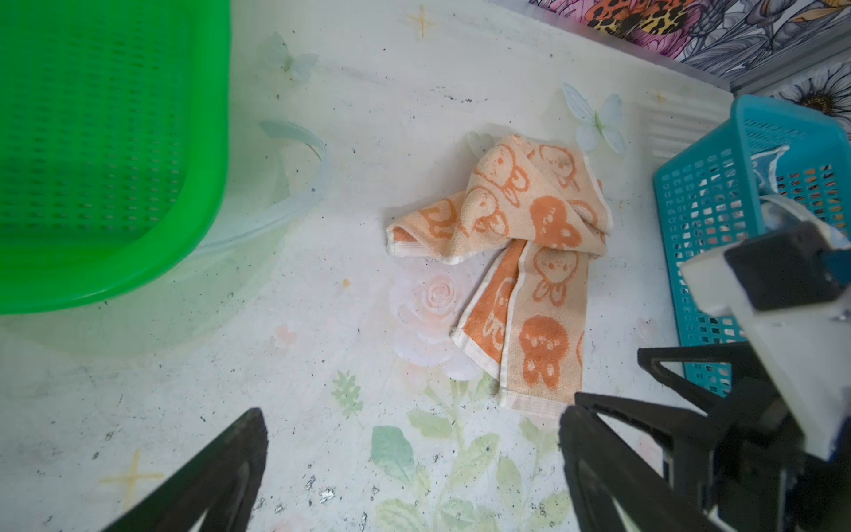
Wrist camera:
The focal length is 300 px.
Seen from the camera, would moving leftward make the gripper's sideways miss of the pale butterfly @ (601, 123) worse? yes
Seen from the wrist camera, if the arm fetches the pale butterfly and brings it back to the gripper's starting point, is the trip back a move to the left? yes
